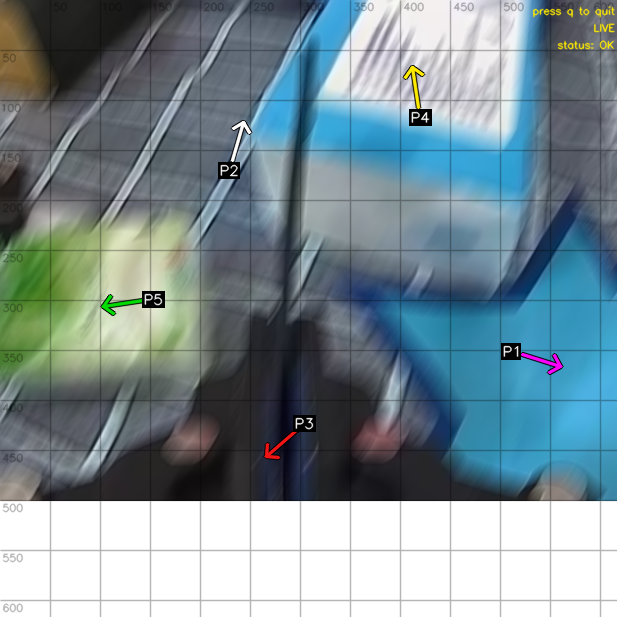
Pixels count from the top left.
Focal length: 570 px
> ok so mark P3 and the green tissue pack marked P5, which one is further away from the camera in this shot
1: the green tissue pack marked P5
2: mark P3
1
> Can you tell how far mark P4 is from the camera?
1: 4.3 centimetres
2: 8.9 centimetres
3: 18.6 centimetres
3
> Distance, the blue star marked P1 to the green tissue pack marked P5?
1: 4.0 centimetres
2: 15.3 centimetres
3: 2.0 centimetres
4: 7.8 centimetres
2
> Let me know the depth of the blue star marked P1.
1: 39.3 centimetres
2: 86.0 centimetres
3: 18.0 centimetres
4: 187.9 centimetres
3
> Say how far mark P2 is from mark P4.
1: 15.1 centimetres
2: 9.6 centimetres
2
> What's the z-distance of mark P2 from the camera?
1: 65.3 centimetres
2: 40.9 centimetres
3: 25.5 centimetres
3
